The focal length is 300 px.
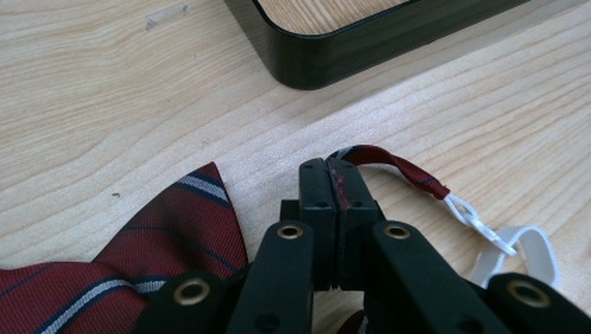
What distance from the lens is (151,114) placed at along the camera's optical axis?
0.13 meters

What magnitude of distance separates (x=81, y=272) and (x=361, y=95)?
0.399 ft

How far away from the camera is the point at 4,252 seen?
0.10 metres

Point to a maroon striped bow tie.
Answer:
[159,235]

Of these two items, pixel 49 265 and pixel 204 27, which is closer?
pixel 49 265

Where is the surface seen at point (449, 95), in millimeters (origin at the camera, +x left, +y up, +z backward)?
(-69, 32, -134)

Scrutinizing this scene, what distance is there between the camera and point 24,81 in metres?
0.13

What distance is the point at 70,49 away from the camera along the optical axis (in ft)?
0.46

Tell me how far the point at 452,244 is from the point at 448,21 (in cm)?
10.0

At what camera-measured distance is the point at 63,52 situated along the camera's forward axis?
0.14m

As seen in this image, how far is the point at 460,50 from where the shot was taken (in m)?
0.14

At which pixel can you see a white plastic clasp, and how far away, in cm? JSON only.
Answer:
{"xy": [481, 223], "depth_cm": 10.8}

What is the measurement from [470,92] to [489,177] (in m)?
0.04

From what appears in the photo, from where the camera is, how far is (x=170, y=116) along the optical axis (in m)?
0.13

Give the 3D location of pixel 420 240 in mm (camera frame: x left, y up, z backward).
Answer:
(-28, -16, -67)

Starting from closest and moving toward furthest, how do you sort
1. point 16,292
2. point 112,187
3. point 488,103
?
point 16,292 < point 112,187 < point 488,103

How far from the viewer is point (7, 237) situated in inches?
4.11

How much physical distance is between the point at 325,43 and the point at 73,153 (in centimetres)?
10.6

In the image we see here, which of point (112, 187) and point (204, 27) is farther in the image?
point (204, 27)
